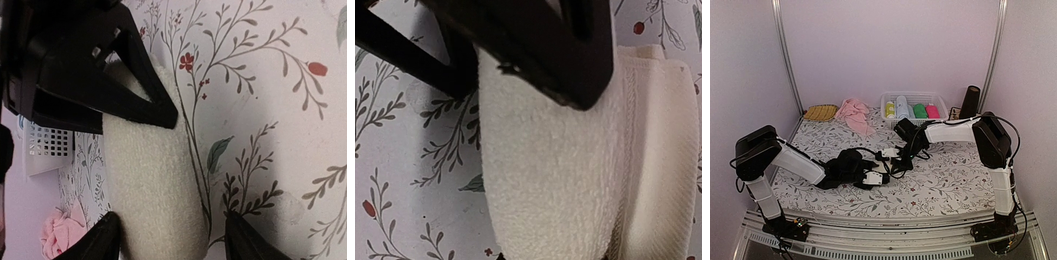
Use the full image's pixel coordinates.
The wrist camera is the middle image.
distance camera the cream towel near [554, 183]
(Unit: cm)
The depth is 5.9 cm.

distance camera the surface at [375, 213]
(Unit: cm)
The depth is 11.8 cm.

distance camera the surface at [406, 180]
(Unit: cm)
The depth is 11.7 cm.

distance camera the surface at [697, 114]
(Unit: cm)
The depth is 10.0 cm.

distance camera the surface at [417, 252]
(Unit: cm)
The depth is 11.5 cm.

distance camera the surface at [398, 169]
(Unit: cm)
The depth is 11.8 cm.

